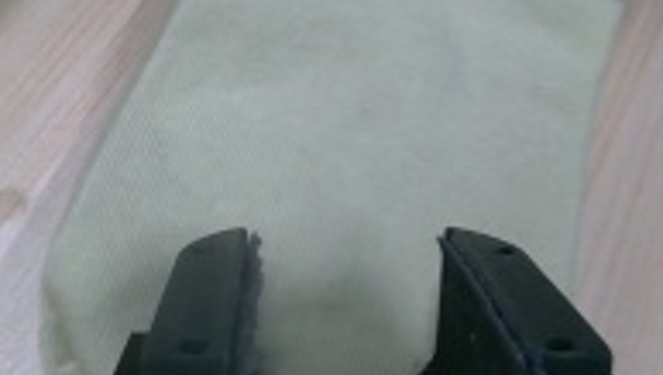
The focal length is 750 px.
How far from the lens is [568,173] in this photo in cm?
14.7

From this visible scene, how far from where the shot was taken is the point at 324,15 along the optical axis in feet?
0.486

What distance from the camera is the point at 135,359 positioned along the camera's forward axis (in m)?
0.077

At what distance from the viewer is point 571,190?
0.144 meters

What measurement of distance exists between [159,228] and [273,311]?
0.068 ft

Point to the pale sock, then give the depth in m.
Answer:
(389,91), 0.140 m

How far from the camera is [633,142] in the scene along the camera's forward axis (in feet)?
0.530

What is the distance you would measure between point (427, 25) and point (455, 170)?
0.125ft

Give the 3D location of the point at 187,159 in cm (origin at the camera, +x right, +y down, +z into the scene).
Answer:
(-2.3, -0.4, 11.6)

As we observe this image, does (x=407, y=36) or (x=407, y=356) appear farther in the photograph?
(x=407, y=36)

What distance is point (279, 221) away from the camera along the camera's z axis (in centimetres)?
11.2

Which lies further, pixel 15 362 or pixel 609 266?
pixel 609 266

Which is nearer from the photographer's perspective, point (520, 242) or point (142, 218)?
point (142, 218)

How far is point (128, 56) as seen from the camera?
14.1 cm

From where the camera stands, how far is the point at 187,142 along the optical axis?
0.118 meters

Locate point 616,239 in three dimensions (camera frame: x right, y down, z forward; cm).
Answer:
(5.4, 1.0, 14.7)

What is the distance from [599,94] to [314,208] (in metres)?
0.082

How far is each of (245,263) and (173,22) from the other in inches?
2.35
